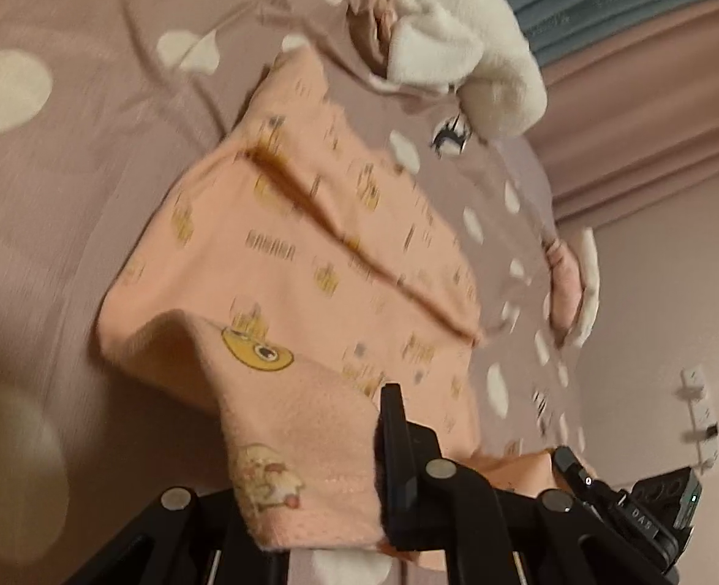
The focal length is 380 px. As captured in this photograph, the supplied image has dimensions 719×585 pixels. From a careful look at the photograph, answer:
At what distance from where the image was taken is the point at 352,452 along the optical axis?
0.282 feet

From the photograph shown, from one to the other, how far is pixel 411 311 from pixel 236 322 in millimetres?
181

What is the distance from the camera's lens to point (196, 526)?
6.3cm

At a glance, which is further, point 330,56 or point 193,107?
point 330,56

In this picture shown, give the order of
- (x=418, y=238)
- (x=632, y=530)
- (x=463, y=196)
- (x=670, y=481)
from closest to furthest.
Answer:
(x=632, y=530) < (x=670, y=481) < (x=418, y=238) < (x=463, y=196)

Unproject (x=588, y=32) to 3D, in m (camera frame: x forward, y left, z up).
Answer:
(0.932, -0.823, 0.963)

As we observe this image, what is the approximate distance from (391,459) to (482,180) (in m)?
0.680

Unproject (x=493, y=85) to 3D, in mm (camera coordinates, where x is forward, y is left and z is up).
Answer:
(579, -240, 379)

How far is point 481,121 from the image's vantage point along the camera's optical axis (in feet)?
2.110

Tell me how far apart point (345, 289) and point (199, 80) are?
207 mm

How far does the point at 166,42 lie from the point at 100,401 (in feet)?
0.881

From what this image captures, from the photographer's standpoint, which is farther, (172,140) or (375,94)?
(375,94)

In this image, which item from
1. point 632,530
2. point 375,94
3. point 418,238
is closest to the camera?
point 632,530

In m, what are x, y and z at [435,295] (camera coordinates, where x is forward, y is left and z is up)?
(0.378, -0.077, -0.003)

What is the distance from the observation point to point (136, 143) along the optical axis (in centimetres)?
19.0

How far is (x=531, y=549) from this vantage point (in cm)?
6.2

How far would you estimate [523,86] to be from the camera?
54.8 centimetres

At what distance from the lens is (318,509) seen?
0.065 m

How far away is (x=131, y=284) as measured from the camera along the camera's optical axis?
0.162 meters

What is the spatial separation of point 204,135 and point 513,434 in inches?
20.34

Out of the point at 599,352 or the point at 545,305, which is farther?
the point at 599,352

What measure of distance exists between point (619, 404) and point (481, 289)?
1082mm

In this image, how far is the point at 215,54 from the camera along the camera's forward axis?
0.262 m
